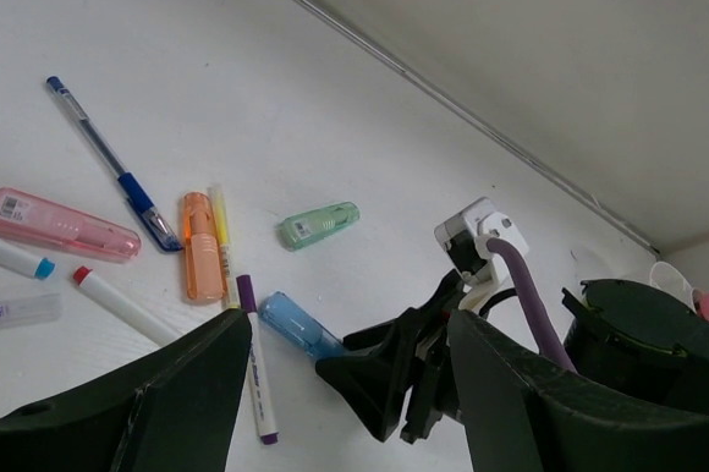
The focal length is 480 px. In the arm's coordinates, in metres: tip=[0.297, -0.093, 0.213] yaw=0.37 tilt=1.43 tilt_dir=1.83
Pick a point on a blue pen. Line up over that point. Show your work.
Blue pen: pixel (138, 198)
Going straight down, the gripper lands at: (170, 423)
Error right in the picture ≈ -0.051 m
Error up in the picture ≈ 0.144 m
Picture right, in the arm's axes = (cos(yaw), sin(yaw)) = (cos(0.37), sin(0.37)) = (0.932, 0.362)
Picture up, in the arm's axes = (-sin(yaw), cos(yaw)) = (-0.362, 0.932)
Move = error right × picture right + error up × picture up = -0.051 × (0.932, 0.362) + 0.144 × (-0.362, 0.932) = (-0.100, 0.116) m
Target = tip + move = (0.297, -0.093) + (-0.100, 0.116) = (0.197, 0.023) m
Length of the move = √((-0.100)² + 0.116²) = 0.153 m
Already lined up (within 0.02 m)? 0.153 ≥ 0.02, so no
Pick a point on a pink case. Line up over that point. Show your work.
Pink case: pixel (16, 215)
Going straight down, the gripper lands at: (170, 423)
Error right in the picture ≈ -0.112 m
Error up in the picture ≈ 0.104 m
Picture right, in the arm's axes = (cos(yaw), sin(yaw)) = (cos(0.37), sin(0.37)) = (0.932, 0.362)
Picture up, in the arm's axes = (-sin(yaw), cos(yaw)) = (-0.362, 0.932)
Move = error right × picture right + error up × picture up = -0.112 × (0.932, 0.362) + 0.104 × (-0.362, 0.932) = (-0.142, 0.056) m
Target = tip + move = (0.297, -0.093) + (-0.142, 0.056) = (0.155, -0.037) m
Length of the move = √((-0.142)² + 0.056²) = 0.153 m
Already lined up (within 0.02 m)? 0.153 ≥ 0.02, so no
